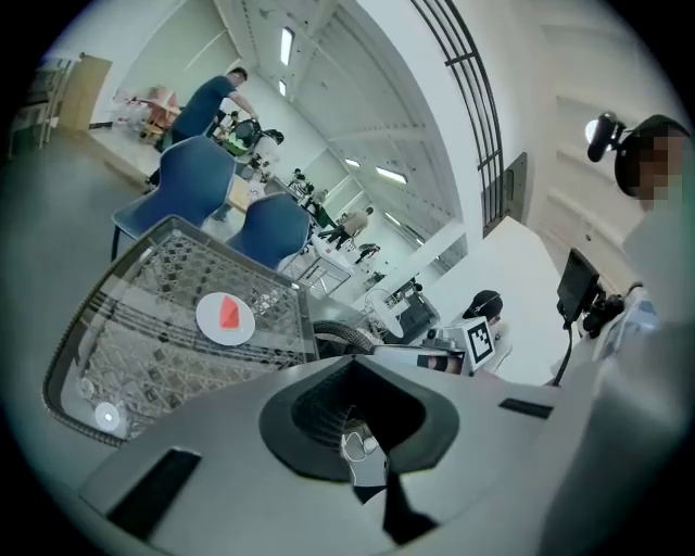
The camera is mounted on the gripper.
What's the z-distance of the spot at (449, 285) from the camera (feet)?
Close to 10.0 ft.

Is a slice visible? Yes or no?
Yes.

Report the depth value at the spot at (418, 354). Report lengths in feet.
The camera is 0.6 ft from the spot at (418, 354).

